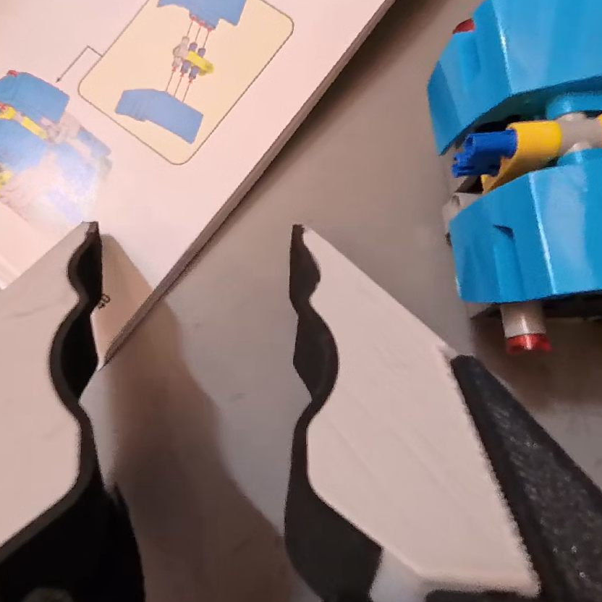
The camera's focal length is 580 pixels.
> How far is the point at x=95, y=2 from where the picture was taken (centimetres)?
I'd estimate 16.1 cm.
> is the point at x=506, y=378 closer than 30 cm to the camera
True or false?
true
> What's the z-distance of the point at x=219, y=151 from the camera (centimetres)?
Roughly 15.7 cm from the viewpoint.
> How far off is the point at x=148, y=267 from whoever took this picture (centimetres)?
It's roughly 15.1 cm from the lens.
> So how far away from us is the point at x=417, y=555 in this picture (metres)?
Maybe 0.068 m.
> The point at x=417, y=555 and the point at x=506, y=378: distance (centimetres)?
My estimate is 9.7 cm.
